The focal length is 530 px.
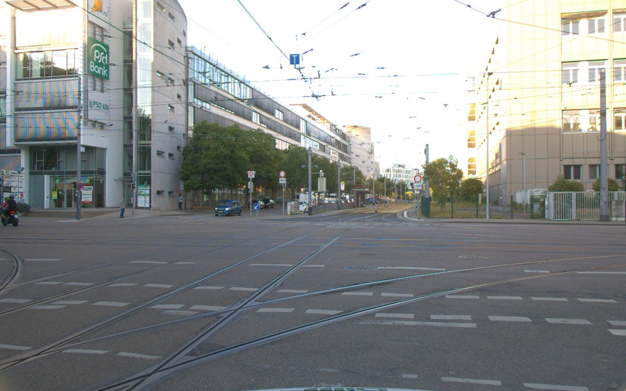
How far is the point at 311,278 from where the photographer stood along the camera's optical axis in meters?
10.6

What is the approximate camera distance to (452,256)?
1505 cm

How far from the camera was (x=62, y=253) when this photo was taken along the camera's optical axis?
16080 mm

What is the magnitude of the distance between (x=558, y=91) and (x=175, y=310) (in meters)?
53.7

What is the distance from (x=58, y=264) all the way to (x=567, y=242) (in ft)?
57.0

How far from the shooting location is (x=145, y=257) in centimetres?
1478

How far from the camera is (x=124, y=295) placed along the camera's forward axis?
8.64m

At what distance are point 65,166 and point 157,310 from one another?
187 feet

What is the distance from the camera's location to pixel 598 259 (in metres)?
14.1

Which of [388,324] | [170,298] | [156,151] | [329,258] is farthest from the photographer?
[156,151]

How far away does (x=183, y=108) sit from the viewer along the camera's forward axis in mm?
68296

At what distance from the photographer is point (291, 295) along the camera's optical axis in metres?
8.78

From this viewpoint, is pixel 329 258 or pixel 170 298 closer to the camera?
pixel 170 298

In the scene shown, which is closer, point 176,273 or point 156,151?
point 176,273

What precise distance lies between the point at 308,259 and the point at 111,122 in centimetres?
5130

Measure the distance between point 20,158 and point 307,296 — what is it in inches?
2413

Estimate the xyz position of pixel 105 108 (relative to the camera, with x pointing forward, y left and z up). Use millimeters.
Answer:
(57631, 23245, 8782)

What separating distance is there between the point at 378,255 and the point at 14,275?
360 inches

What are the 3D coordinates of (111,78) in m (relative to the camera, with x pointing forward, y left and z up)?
(59.39, 23.29, 12.30)

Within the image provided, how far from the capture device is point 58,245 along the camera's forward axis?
1909cm

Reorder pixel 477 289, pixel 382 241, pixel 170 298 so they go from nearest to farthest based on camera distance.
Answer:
pixel 170 298 → pixel 477 289 → pixel 382 241

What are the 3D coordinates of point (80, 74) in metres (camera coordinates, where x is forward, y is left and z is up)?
(55.01, 24.84, 11.70)

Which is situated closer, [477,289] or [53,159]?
[477,289]
